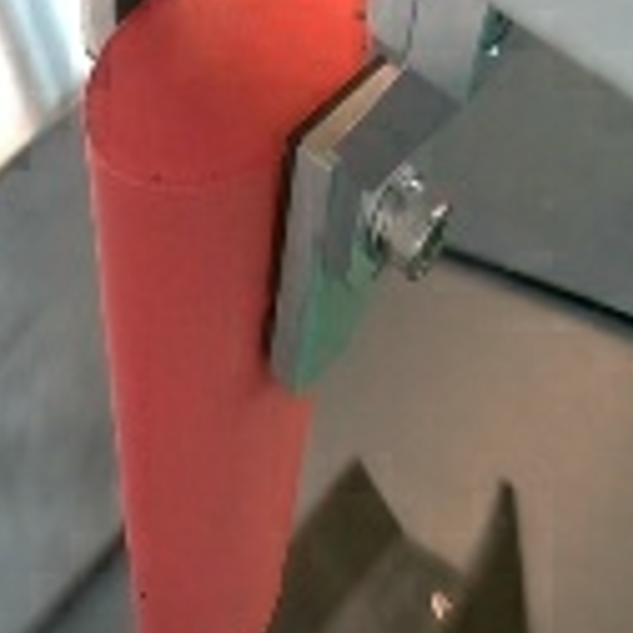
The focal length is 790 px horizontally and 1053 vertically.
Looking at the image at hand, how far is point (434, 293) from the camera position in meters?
0.574

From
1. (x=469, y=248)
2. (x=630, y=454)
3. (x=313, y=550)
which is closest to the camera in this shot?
(x=313, y=550)

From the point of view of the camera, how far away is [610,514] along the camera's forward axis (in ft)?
1.395

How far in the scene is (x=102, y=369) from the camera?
51.5 centimetres

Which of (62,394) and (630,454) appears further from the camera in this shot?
(62,394)

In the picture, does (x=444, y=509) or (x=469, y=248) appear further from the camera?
(x=469, y=248)

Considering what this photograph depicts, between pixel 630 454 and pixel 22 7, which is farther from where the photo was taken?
pixel 22 7

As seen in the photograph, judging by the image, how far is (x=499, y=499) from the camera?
354 mm

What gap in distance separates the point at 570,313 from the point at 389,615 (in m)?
0.203

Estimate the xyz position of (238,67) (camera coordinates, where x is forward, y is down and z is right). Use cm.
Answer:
(12.3, -2.8, -1.2)

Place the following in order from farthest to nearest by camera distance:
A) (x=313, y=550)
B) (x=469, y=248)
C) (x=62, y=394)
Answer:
(x=469, y=248) > (x=62, y=394) > (x=313, y=550)

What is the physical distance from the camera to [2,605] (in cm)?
45.4

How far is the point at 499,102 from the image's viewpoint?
58.3 centimetres

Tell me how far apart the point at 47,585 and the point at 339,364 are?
22.5cm

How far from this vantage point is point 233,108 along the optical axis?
119 mm

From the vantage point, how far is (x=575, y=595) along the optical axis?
1.316 feet

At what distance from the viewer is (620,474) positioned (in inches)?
17.30

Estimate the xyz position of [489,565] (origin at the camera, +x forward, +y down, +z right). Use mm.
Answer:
(352, 81, 74)

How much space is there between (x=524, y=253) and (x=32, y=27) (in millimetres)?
384

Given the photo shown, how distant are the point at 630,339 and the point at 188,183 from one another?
1.440 ft

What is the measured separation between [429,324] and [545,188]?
0.097 m

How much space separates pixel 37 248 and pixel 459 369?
0.286 meters

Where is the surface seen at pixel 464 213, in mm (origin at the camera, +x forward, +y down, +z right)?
(587, -53, 101)
